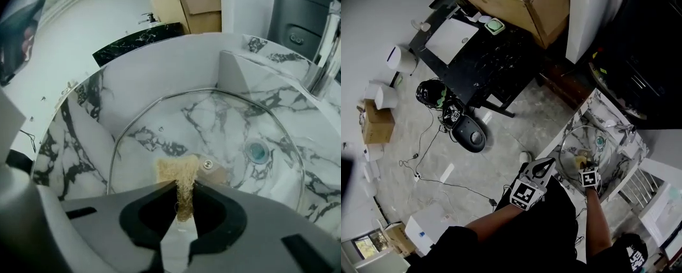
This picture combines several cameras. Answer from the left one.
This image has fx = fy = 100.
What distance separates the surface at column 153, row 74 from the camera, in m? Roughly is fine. 0.16 metres or so.
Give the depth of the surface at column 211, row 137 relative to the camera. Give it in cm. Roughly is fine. Somewhere near 19 centimetres.
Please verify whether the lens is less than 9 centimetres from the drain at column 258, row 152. No
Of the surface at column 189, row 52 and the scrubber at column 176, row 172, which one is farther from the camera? The surface at column 189, row 52 is the more distant one.
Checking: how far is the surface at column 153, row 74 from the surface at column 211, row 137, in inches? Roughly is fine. Estimated: 7 inches.
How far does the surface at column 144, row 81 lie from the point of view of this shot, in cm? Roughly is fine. 17 centimetres.
